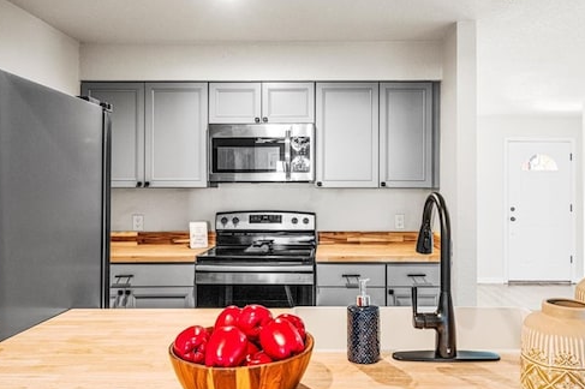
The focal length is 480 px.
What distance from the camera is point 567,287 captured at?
645 centimetres

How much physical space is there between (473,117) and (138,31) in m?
2.33

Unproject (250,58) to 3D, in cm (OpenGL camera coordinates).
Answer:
(-31, 101, -359)

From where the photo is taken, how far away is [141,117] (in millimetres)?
3615

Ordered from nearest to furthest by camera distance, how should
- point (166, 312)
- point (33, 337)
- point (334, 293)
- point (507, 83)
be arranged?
point (33, 337)
point (166, 312)
point (334, 293)
point (507, 83)

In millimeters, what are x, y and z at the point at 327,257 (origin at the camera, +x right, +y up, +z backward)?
(231, -417, -3198)

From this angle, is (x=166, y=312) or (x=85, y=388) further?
(x=166, y=312)

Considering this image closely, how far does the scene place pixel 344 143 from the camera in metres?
3.58

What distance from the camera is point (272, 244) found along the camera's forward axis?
371 cm

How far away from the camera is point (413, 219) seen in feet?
12.5

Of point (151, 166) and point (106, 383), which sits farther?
point (151, 166)

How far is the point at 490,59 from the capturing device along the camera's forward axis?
3.94 metres

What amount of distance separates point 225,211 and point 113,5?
5.45 ft

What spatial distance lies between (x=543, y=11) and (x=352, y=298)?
2127mm

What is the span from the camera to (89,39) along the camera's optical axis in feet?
11.6

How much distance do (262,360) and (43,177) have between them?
100 cm

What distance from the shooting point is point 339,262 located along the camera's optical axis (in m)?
3.18

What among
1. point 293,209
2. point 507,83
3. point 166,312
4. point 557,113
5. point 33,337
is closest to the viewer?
point 33,337

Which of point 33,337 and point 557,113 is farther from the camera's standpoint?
point 557,113

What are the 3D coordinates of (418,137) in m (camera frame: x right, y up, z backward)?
(0.93, 0.42, -3.55)

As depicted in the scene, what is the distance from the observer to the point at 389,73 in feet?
11.7

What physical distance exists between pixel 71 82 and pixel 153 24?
2.63 ft

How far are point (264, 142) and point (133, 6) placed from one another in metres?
1.21
